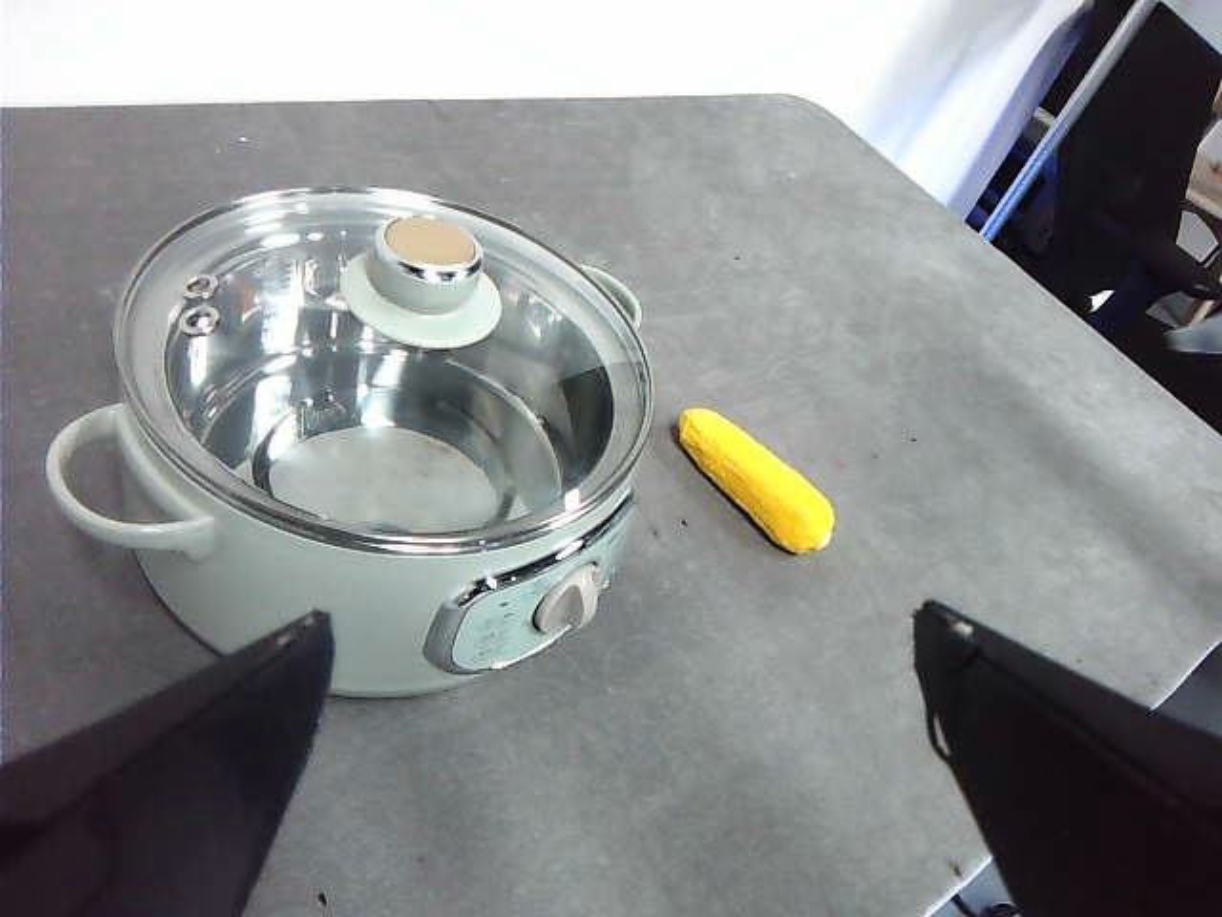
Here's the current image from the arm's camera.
### open gripper how much for the corn seen at [778, 497] (cm)?
4.1

### Guess how far the pot seen at [379, 421] is from the lens. (Unit: cm)
51.8

### I need the actual distance from the corn seen at [778, 497] to the lid seen at [371, 363], not the on-screen one. (Unit: cm)
26.8

### Let me know the length of the corn seen at [778, 497]. (Unit: cm)
13.6

